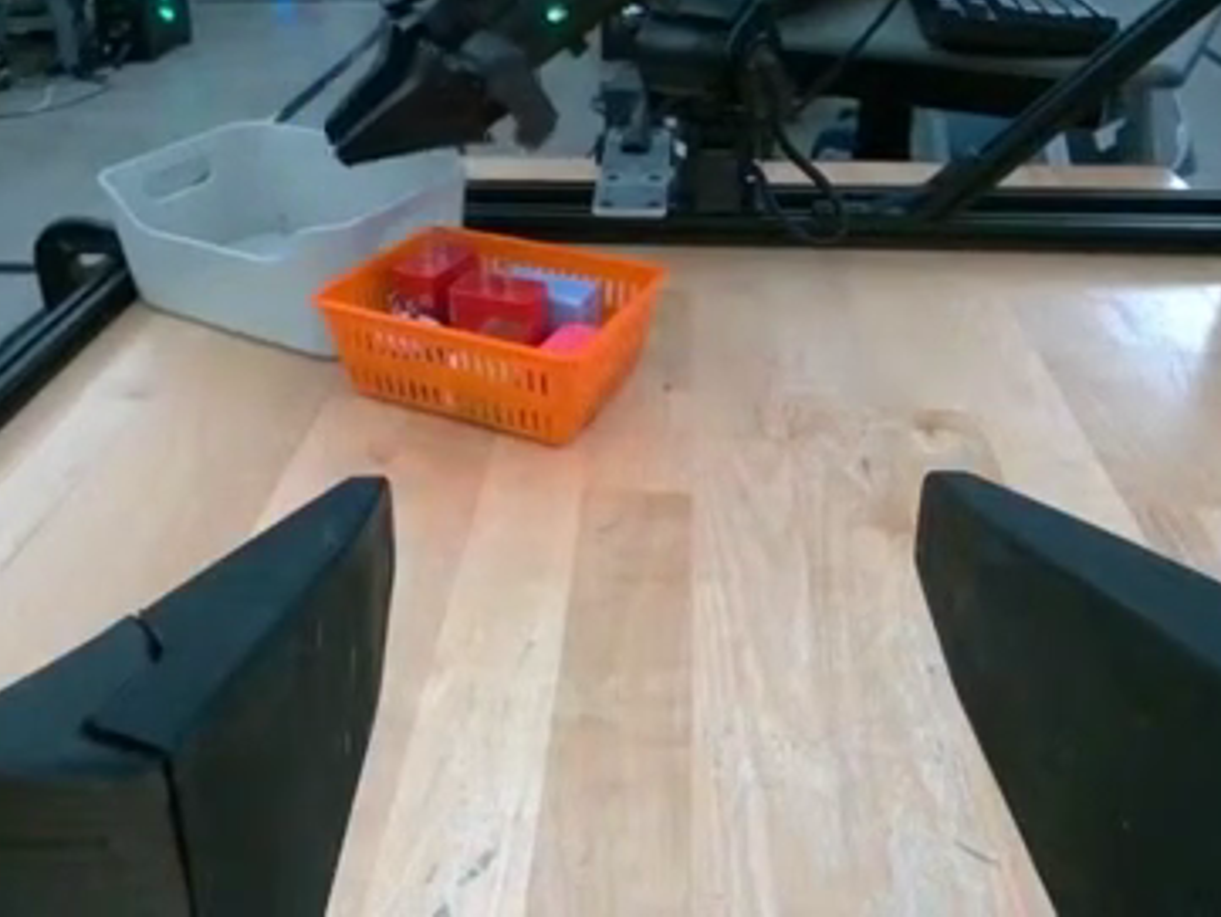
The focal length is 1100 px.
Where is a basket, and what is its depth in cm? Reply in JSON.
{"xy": [424, 363], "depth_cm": 53.5}
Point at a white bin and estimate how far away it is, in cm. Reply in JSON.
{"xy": [251, 218], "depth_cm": 76.5}
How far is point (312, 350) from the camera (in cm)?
60.7
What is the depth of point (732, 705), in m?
0.376
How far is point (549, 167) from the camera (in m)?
0.848
